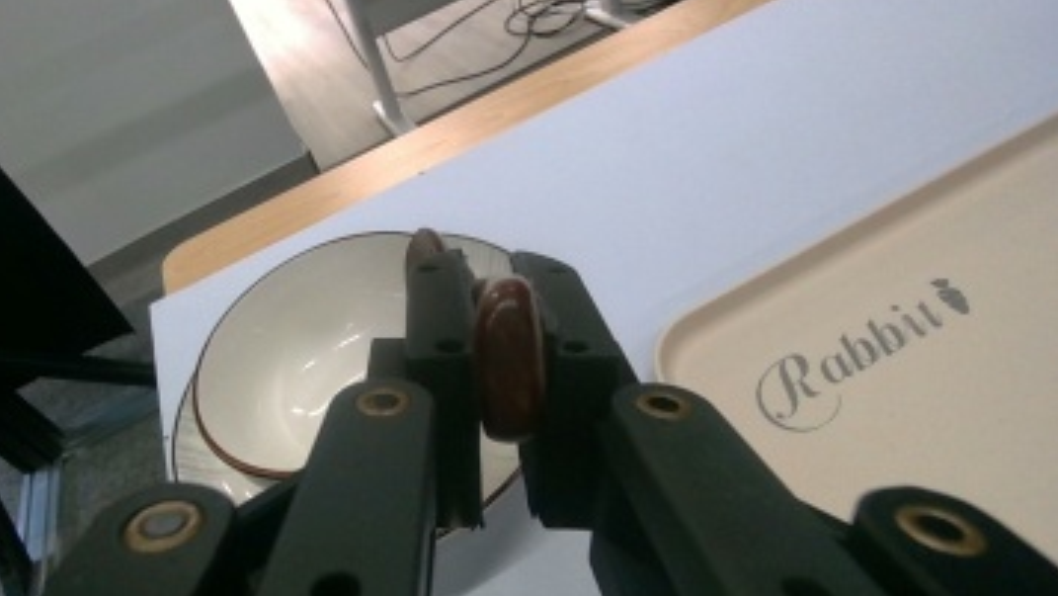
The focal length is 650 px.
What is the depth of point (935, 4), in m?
0.413
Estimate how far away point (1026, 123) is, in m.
0.319
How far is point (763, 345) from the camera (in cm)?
26.8
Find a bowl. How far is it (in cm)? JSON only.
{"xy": [297, 357], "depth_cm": 27.6}
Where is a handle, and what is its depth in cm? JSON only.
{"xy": [505, 357], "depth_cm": 8.9}
